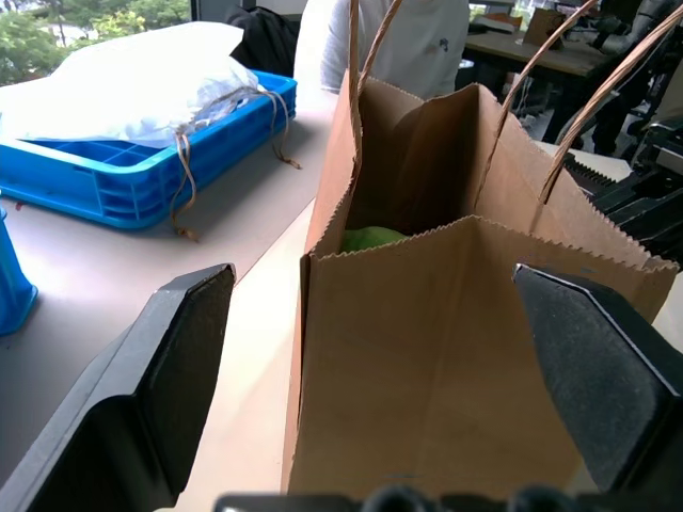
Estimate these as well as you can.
Q1. If I'm looking through this camera, how far away is pixel 544,229? In mm, please.
A1. 165 mm

Q2. Determine the additional camera distance of pixel 139,275 over pixel 647,162. In mm, please.
A2. 132 mm

Q3. Give the depth of pixel 259,259 relative to the camera. In mm, please.
A3. 346 mm

Q4. Looking at this photo, what's the depth of pixel 653,173? In mm, please.
A4. 178 mm

Q5. Pixel 329,59 or pixel 447,100, which one's closer?
A5. Pixel 447,100

Q6. What's the straight distance from pixel 447,100 over to pixel 259,259? In mm, please.
A6. 186 mm

